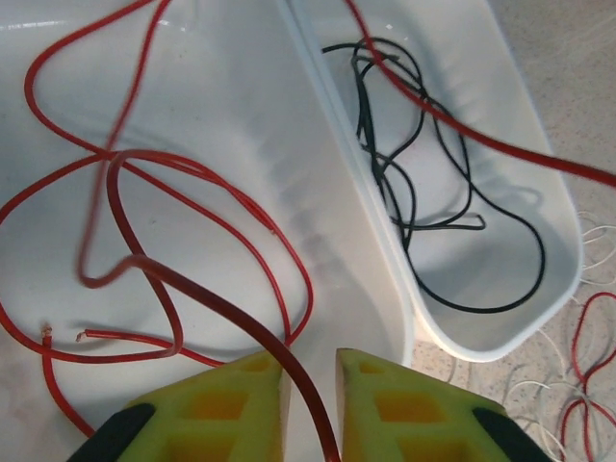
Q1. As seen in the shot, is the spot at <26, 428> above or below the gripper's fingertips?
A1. In the shot, the spot at <26, 428> is below the gripper's fingertips.

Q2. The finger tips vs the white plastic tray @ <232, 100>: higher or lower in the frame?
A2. The finger tips are lower in the frame.

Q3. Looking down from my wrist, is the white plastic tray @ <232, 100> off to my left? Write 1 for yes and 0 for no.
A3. 1

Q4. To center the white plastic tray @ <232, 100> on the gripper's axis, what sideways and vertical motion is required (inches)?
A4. Go 1.9 inches to the left and 1.6 inches up.

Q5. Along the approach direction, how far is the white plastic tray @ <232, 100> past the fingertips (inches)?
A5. Something like 6.2 inches.

